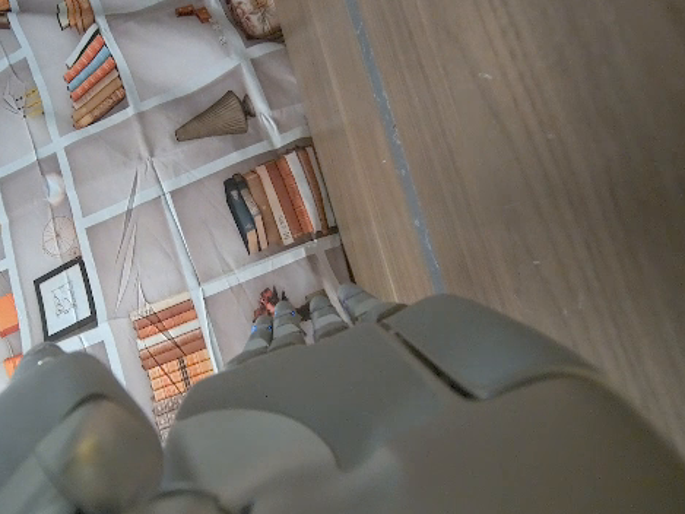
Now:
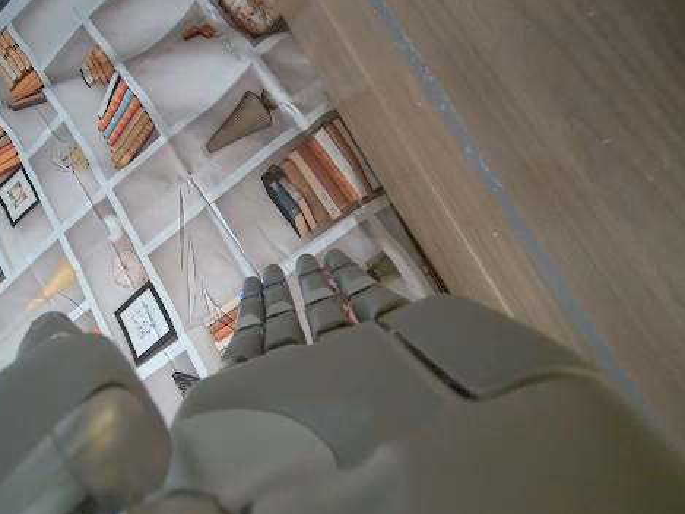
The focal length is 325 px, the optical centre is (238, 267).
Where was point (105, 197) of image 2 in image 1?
[54, 154]
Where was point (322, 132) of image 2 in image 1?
[293, 155]
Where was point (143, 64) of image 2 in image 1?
[127, 26]
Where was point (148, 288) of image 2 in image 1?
[77, 264]
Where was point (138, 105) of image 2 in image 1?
[112, 67]
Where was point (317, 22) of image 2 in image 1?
[310, 46]
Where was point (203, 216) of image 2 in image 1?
[155, 205]
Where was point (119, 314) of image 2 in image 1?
[38, 284]
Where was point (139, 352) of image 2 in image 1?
[51, 331]
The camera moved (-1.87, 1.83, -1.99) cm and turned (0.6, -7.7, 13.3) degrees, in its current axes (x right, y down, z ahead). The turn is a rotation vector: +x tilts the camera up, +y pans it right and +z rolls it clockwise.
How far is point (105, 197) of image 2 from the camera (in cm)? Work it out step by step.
Match in image 1: (54, 154)
Lens distortion: small, but non-square pixels can throw off triangulation
Estimated depth ≈ 63.2 cm
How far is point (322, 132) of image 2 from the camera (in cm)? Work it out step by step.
Match in image 1: (293, 155)
Lens distortion: small, but non-square pixels can throw off triangulation
Estimated depth ≈ 51.2 cm
